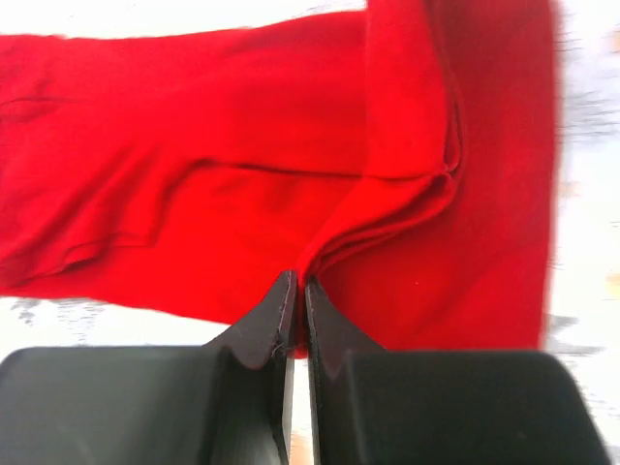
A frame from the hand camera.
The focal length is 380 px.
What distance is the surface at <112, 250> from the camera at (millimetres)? 288 mm or so.
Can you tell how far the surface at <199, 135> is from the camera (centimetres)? About 26.8 cm.
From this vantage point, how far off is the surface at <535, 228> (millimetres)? The surface at <535, 228> sits about 216 mm away.
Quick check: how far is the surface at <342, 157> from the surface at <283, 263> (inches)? About 3.1 in.
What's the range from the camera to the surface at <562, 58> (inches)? That's 8.7 in.
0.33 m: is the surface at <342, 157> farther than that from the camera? nope
